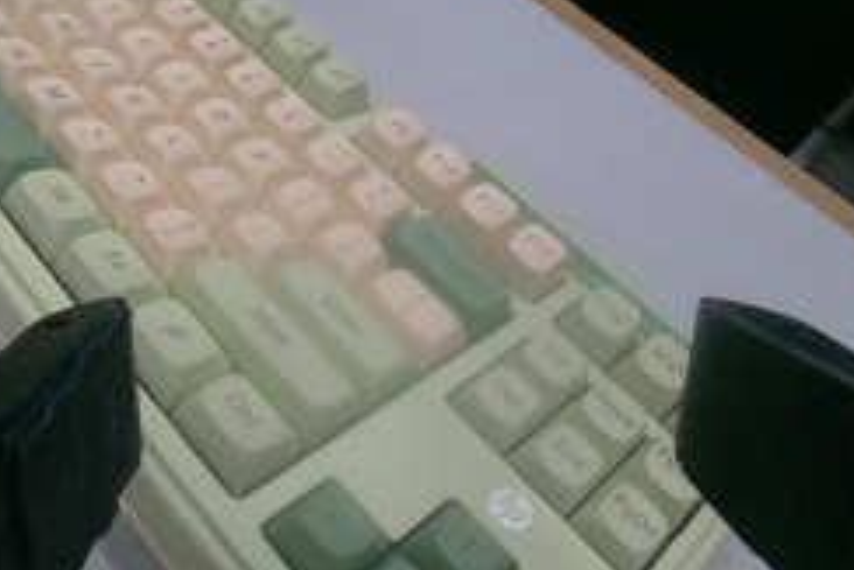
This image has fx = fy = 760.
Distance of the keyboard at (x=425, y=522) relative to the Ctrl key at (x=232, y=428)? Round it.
4cm

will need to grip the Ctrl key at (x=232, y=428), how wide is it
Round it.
2cm

